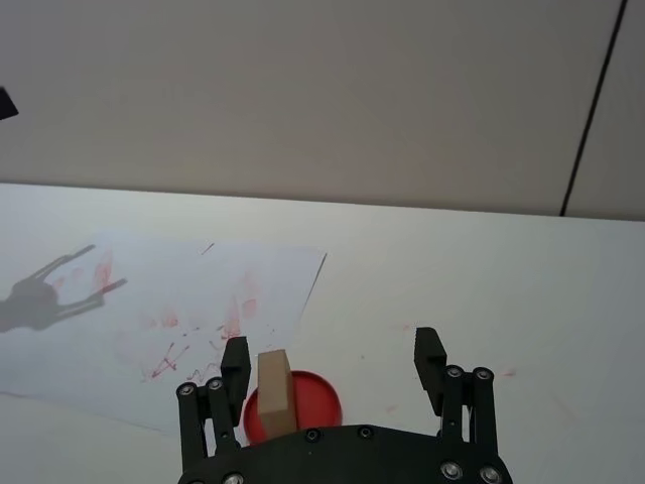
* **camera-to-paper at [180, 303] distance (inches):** 15
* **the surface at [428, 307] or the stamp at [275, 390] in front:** stamp at [275, 390]
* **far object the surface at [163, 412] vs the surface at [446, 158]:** surface at [446, 158]
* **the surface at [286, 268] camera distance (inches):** 16
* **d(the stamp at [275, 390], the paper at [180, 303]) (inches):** 7
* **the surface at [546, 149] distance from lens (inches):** 16
